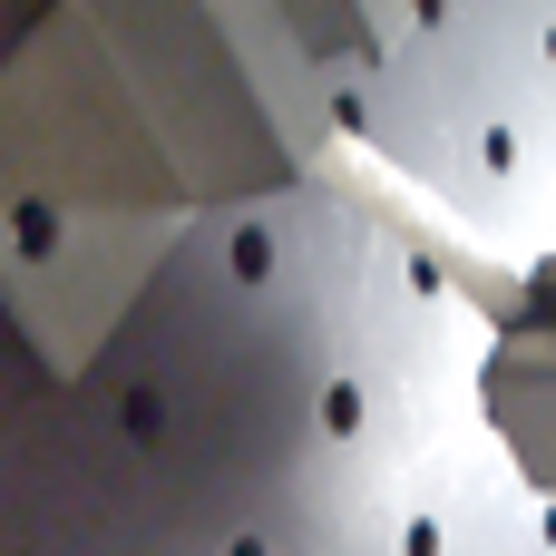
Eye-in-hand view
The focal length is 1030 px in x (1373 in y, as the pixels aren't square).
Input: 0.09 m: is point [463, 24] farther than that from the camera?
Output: yes
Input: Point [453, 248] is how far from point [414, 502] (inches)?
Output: I'd say 1.6 in.
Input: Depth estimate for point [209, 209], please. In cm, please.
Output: 14.8 cm, roughly.
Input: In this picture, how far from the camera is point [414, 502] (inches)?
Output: Around 6.6 in.
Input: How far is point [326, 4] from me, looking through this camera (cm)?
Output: I'd estimate 13.4 cm.
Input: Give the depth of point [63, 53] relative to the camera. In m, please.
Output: About 0.132 m.
